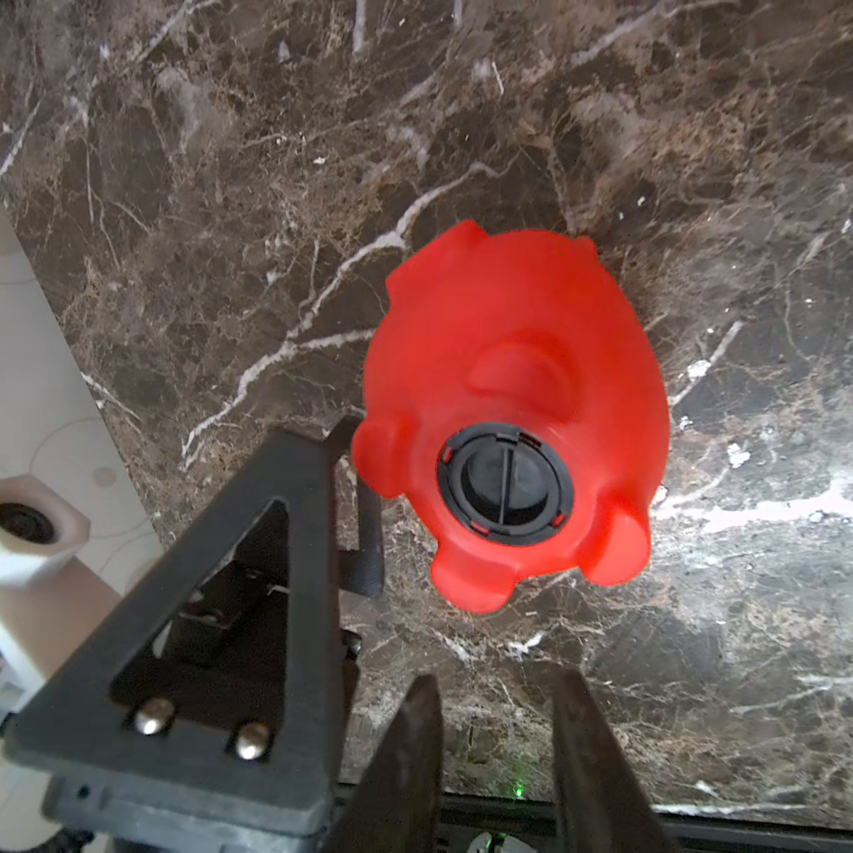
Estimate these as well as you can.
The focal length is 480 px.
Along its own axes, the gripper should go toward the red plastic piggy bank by 0 in right and 1 in up.
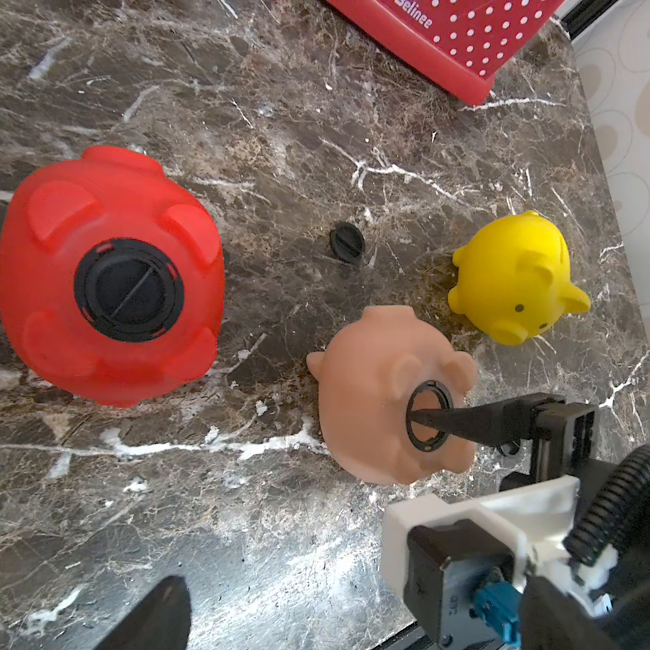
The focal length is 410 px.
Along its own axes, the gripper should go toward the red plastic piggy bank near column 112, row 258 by 4 in left and 2 in up.
